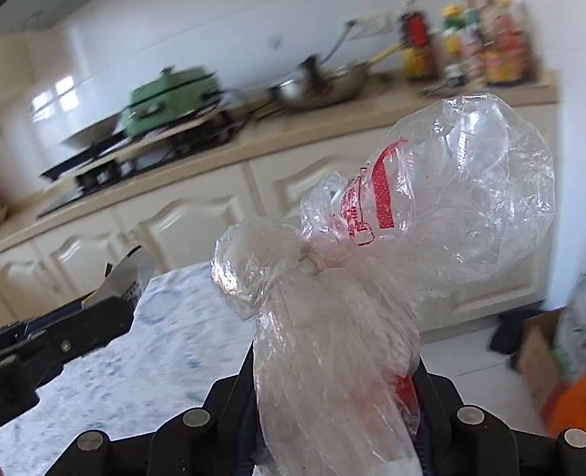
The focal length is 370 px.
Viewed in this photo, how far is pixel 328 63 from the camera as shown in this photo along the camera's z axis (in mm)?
1232

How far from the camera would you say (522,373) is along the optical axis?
0.867 metres

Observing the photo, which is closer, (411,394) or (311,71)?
(411,394)

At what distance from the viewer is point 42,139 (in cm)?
142.2

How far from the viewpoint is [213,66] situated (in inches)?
49.62

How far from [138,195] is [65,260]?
0.403 metres

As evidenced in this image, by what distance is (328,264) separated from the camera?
0.109 meters

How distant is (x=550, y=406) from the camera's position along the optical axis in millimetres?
706

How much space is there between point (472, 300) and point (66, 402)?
1074 mm

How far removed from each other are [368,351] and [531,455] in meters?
0.050

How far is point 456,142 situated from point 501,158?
0.056 feet

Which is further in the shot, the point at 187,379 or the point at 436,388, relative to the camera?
the point at 187,379

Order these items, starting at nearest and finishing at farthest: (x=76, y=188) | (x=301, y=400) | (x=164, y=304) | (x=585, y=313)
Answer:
1. (x=301, y=400)
2. (x=164, y=304)
3. (x=585, y=313)
4. (x=76, y=188)

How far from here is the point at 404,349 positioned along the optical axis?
9.4cm

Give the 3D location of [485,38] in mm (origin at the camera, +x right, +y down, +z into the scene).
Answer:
(476, -518, 744)

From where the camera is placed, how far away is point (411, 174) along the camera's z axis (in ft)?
0.367

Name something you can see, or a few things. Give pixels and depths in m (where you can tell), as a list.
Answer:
- cardboard box (532, 350): 0.807 m
- knotted clear plastic bag (396, 243)
- wrapper (124, 275)

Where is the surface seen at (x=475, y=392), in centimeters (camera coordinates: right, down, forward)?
(53.5, 45.6, 92.3)
